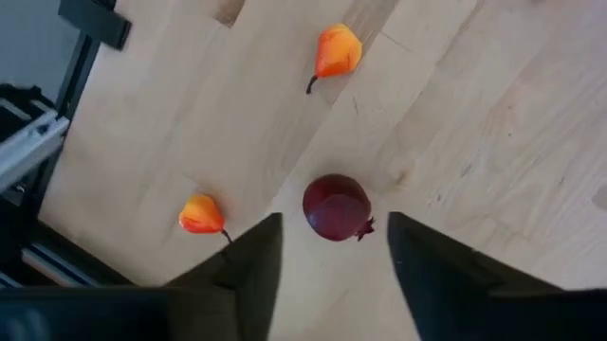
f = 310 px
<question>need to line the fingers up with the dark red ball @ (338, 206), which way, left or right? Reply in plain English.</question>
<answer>Relative to my fingers, the dark red ball @ (338, 206) is on my right.</answer>
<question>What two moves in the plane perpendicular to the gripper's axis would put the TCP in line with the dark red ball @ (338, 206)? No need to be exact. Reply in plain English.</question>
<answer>The sideways and vertical offset from the gripper's axis to the dark red ball @ (338, 206) is 0.01 meters right and 0.04 meters down.</answer>
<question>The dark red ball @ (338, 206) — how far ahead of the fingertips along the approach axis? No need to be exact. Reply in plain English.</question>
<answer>The approach-axis offset between the TCP and the dark red ball @ (338, 206) is 0.09 meters.</answer>
